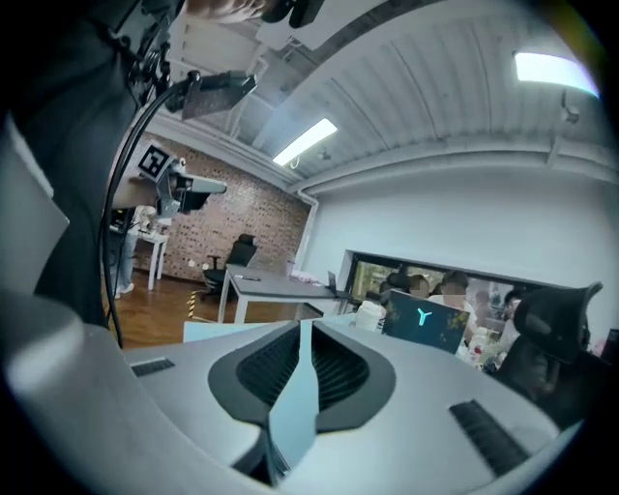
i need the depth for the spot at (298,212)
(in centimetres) 307.6 cm
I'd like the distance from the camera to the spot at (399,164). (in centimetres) 141.6 cm
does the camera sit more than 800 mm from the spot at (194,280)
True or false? True
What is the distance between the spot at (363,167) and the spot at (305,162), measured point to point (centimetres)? 135.9 cm
